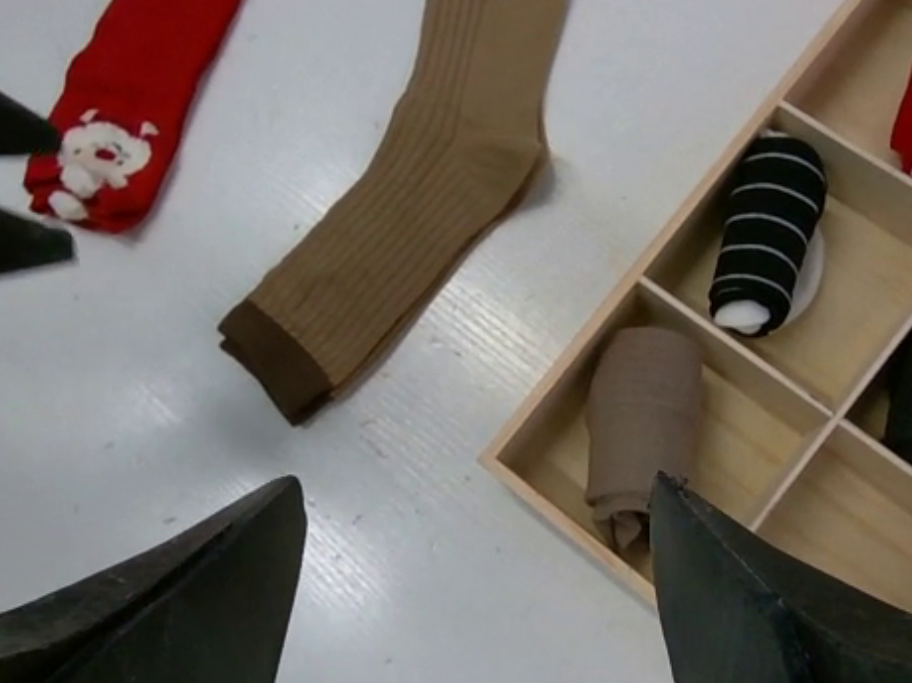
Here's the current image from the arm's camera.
hand lateral shift for the tan-brown ribbed sock @ x=459, y=153 - 0.8 inches left
